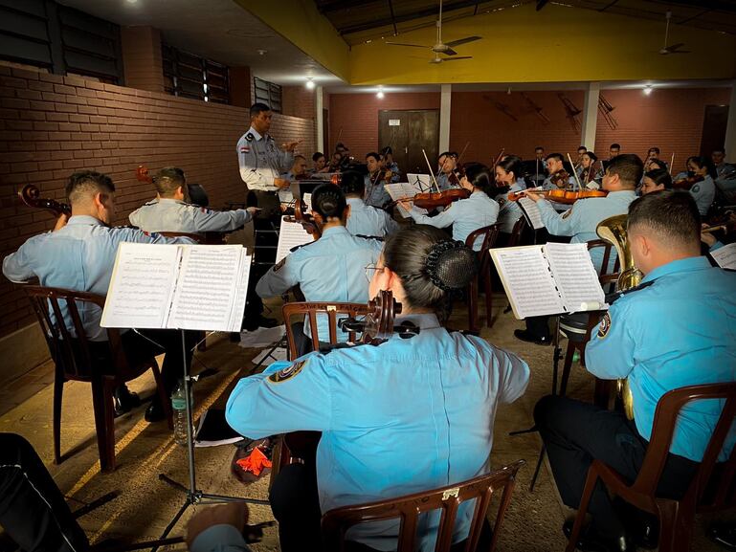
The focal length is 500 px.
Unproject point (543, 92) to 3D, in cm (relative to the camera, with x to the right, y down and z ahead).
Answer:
(429, -450, 1228)

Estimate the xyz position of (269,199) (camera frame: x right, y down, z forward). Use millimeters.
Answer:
(-886, -688, 4499)

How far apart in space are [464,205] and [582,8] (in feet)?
26.0

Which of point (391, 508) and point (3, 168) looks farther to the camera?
point (3, 168)

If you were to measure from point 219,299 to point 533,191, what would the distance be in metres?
3.04

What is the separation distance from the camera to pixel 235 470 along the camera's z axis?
7.09ft

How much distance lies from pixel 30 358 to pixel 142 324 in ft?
6.99

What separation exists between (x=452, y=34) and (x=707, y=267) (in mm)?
9818

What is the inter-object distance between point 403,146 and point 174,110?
852 cm

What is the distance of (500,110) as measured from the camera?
12542 mm

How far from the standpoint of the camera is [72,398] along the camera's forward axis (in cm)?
274

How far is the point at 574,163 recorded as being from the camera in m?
11.1

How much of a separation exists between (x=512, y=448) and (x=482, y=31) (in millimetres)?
9581

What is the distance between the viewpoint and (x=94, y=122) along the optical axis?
392cm

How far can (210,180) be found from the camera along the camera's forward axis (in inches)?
256

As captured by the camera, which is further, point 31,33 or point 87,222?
point 31,33

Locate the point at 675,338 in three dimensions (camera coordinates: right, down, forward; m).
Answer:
(0.84, 0.17, 1.37)

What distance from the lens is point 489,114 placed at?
496 inches

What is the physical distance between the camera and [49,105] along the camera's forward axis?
11.1 feet

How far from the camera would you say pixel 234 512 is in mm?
887

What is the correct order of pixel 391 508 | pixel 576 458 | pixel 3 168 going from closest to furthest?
pixel 391 508 → pixel 576 458 → pixel 3 168

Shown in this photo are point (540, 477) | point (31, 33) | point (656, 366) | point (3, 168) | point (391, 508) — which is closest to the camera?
point (391, 508)

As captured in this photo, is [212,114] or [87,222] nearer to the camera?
[87,222]
